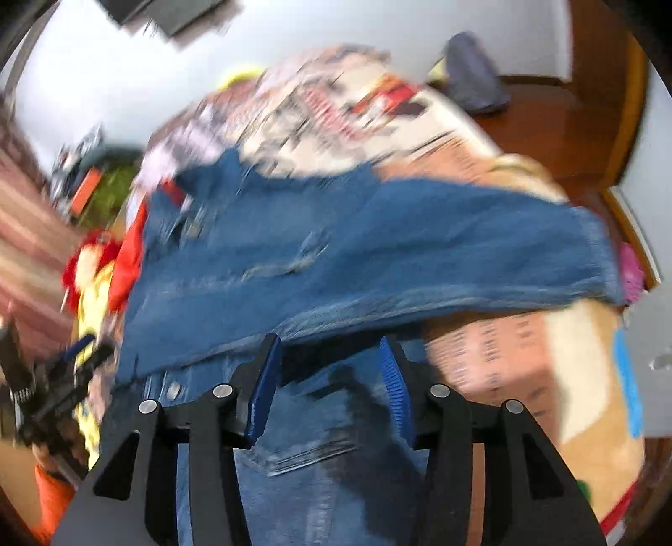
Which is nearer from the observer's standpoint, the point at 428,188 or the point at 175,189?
the point at 428,188

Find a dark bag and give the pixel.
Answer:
[475, 76]

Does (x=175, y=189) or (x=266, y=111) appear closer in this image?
(x=175, y=189)

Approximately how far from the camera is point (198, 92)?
108.5cm

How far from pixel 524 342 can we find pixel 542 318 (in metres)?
0.025

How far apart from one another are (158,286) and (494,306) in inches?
14.82

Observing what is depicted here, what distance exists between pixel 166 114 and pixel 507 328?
185.6 centimetres

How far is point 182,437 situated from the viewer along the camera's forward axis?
6.1 centimetres

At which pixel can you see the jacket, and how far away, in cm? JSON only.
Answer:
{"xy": [357, 252], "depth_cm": 22.1}

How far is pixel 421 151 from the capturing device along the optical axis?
0.962 ft

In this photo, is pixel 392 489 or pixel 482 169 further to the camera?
pixel 482 169

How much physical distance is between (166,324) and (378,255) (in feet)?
0.802

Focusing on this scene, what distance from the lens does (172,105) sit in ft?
3.666

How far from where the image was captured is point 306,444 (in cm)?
13.9

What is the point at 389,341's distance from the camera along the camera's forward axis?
4.21 inches

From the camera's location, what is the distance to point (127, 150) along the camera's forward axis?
47.31 inches

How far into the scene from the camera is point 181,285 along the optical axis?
0.937 ft

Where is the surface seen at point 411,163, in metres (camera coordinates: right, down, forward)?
(0.103, -0.140, 0.285)

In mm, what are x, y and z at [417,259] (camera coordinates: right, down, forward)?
(73, -15, 200)
